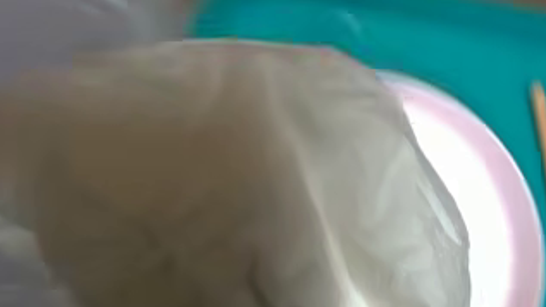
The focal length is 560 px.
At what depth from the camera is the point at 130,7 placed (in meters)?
0.282

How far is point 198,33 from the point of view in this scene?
279mm

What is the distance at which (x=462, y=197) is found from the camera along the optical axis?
278 millimetres

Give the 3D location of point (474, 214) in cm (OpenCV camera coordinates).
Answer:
(10.4, 3.2, 27.8)

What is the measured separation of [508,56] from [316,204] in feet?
0.804

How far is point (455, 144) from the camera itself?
0.888ft

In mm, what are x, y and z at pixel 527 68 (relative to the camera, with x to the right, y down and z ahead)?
(139, -47, 290)

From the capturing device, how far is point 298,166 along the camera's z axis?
0.090m

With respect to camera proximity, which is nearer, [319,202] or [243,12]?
[319,202]

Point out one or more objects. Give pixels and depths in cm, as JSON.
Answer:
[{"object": "crumpled napkin", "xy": [210, 228], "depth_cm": 10.1}]

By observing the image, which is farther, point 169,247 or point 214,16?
point 214,16

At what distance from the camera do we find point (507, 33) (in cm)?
28.6

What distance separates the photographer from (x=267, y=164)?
95 millimetres

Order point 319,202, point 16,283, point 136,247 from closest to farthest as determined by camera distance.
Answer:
point 319,202 < point 136,247 < point 16,283

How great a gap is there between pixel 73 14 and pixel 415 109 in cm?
17.1

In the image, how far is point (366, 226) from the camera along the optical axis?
0.278 feet

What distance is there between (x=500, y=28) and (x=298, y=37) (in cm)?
10.7

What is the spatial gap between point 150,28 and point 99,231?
0.620 ft
